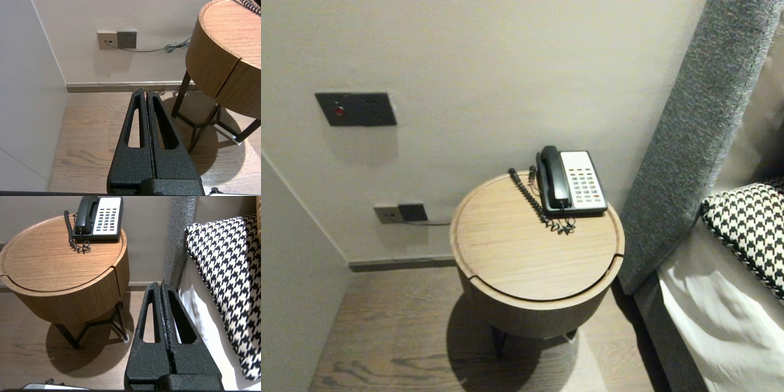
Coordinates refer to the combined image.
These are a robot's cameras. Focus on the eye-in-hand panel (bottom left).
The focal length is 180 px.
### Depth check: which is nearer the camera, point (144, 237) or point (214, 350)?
point (214, 350)

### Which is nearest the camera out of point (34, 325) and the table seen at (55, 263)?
table seen at (55, 263)

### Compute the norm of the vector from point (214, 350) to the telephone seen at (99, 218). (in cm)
52.1

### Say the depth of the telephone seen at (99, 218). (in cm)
59.3

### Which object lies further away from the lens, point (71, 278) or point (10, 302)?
point (10, 302)

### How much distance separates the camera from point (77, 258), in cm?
54.1

